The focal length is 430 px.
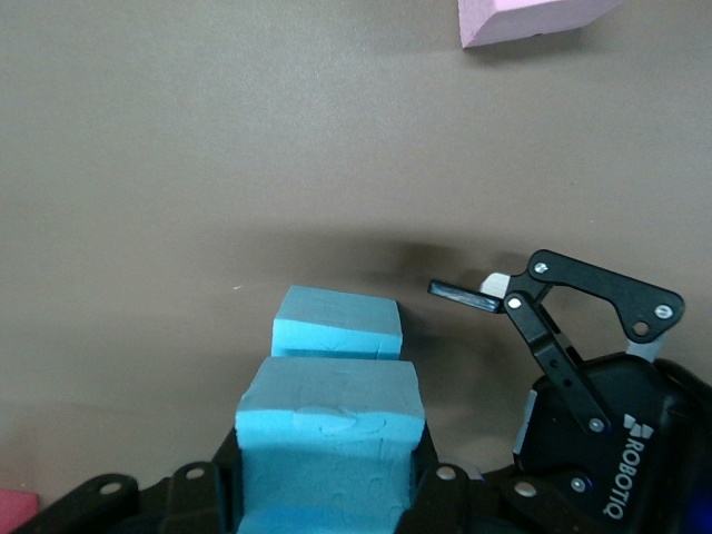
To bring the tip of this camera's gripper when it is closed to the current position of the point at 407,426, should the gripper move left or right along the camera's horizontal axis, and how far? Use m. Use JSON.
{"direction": "right", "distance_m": 0.025}

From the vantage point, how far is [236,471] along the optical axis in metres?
0.126

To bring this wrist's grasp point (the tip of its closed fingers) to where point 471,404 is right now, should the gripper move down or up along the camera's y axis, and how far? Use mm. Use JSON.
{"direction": "down", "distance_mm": 23}

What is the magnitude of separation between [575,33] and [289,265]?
0.651ft

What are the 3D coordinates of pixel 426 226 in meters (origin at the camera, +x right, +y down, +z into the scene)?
(0.039, -0.026, 0.249)

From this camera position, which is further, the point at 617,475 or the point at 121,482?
the point at 617,475

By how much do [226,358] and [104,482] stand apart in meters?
0.163

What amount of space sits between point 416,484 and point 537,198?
0.182m

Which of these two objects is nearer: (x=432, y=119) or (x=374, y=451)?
(x=374, y=451)

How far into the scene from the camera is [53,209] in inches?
9.60

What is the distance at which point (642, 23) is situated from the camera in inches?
8.81

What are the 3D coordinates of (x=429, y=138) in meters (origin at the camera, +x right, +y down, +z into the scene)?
(0.039, -0.073, 0.237)

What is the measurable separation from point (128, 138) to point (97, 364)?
0.140 metres

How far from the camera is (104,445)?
0.282 metres

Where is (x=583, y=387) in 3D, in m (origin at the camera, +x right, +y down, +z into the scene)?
(0.087, 0.045, 0.166)

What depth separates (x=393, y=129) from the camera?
23.6 centimetres

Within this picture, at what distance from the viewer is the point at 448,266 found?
0.836ft

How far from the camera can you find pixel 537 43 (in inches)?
8.87

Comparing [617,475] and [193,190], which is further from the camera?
[193,190]

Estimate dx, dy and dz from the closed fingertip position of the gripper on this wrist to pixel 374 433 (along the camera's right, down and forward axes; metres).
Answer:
(0.015, -0.011, -0.029)

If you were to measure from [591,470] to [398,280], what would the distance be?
133mm

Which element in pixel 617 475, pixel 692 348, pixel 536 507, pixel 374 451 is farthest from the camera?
pixel 692 348

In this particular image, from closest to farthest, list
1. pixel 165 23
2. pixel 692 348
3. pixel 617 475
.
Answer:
pixel 617 475, pixel 165 23, pixel 692 348

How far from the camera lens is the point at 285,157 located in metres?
0.239

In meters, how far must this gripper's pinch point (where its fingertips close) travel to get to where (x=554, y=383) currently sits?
0.091

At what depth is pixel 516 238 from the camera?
251 millimetres

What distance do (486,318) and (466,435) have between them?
0.270 feet
